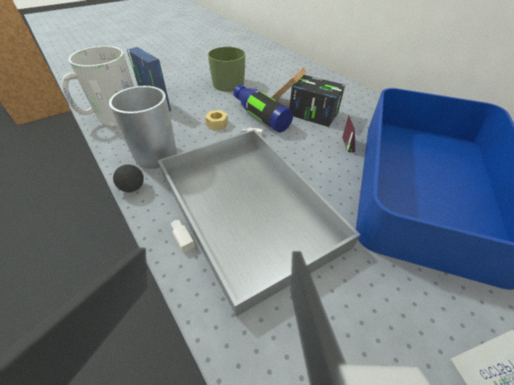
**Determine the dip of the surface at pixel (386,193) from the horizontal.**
roughly 0 deg

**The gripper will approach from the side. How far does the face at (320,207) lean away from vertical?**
roughly 1 deg

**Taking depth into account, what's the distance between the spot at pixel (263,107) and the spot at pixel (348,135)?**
roughly 168 mm

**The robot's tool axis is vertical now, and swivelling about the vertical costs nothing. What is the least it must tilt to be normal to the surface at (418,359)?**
roughly 0 deg

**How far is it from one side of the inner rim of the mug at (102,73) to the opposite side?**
roughly 85 mm

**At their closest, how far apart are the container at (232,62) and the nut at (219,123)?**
roughly 114 mm

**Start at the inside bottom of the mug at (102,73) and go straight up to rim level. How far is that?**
roughly 110 mm

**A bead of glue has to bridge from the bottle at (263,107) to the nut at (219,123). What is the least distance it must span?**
roughly 45 mm

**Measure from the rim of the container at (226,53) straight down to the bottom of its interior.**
roughly 66 mm

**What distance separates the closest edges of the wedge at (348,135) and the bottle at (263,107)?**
roughly 99 mm

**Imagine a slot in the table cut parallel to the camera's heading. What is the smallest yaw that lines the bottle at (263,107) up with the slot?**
roughly 39 deg

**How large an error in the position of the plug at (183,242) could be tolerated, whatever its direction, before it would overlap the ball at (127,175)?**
roughly 87 mm

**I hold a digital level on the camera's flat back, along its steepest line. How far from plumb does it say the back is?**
roughly 47 deg

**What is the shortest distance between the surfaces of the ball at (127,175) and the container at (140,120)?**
roughly 24 mm

